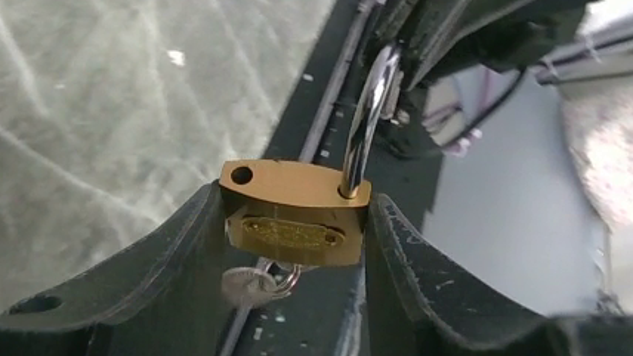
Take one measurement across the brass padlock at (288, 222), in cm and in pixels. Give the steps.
Actual span ≈ 2.6 cm
Endpoints: (282, 261), (299, 163)
Span in pixels = √((299 - 282)² + (261 - 163)²) = 99 px
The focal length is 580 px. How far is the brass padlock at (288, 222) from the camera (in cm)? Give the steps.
Depth = focal length · actual span / span in pixels = 580 · 2.6 / 99 = 15.2 cm
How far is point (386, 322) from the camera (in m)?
0.090
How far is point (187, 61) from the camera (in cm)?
30.8
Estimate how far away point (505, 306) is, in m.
0.077
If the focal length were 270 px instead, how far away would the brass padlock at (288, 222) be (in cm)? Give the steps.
Depth = focal length · actual span / span in pixels = 270 · 2.6 / 99 = 7.1 cm
